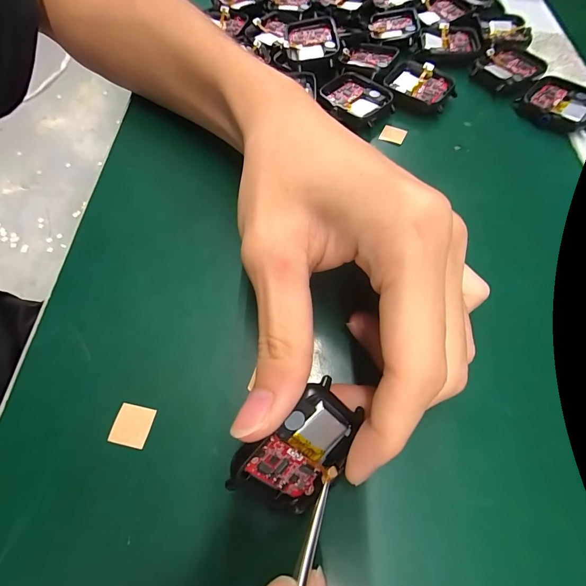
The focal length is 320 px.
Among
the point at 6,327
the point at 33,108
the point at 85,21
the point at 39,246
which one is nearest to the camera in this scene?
the point at 85,21

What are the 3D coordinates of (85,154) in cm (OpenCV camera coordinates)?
(-81.3, -54.1, 125.2)

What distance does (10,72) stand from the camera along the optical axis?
0.22m

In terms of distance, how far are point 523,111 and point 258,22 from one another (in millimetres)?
206

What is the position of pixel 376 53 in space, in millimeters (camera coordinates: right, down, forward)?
(62, -178, 238)

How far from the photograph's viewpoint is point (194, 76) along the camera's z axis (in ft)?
0.53

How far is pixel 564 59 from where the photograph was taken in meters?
0.25

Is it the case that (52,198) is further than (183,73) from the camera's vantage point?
Yes

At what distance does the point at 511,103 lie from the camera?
0.22 m

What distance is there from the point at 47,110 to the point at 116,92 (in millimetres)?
292

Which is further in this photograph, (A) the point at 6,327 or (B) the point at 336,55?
(A) the point at 6,327

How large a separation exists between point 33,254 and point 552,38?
52.45 inches

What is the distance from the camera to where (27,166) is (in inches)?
48.24

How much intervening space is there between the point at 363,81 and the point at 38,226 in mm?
1260

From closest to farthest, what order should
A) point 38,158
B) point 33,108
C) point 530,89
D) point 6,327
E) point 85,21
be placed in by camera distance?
point 85,21 < point 530,89 < point 6,327 < point 38,158 < point 33,108

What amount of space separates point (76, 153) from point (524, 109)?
59.06 inches

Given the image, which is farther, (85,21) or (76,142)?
(76,142)

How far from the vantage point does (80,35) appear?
0.21 metres

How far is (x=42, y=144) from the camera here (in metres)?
1.27

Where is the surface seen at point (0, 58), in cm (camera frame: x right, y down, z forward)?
(-19.1, -15.3, 20.9)

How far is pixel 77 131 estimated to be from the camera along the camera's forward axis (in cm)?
130.4

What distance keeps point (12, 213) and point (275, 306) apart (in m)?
1.44

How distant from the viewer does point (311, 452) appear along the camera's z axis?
0.377ft
